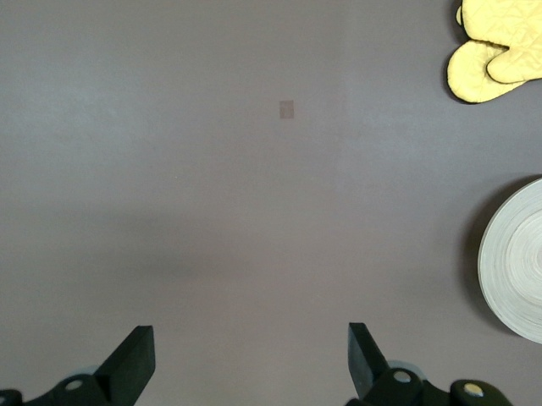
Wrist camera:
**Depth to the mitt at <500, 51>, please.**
0.530 metres, roughly.

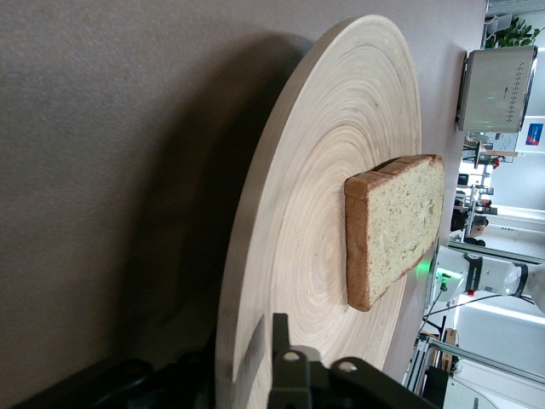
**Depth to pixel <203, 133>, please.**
0.139 metres, roughly.

